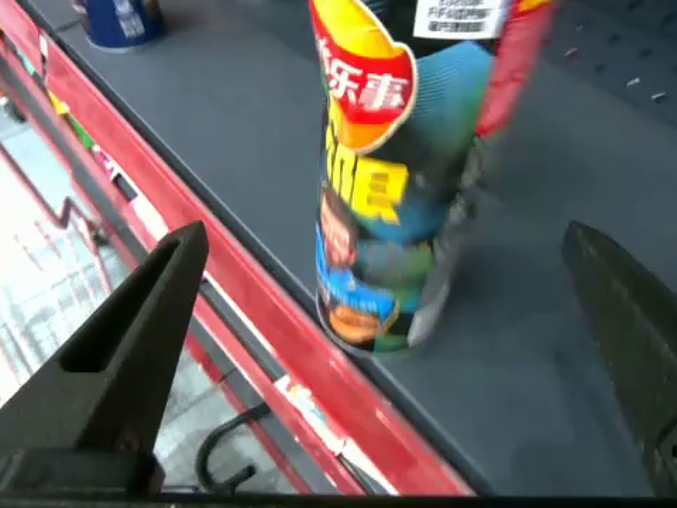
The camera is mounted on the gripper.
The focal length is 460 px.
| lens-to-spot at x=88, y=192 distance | 139.5 cm |
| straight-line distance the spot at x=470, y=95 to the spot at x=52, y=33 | 44.7 cm |
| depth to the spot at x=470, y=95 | 11.3 cm |
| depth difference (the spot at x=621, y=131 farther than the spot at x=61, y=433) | 27.4 cm |
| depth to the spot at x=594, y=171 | 31.6 cm |
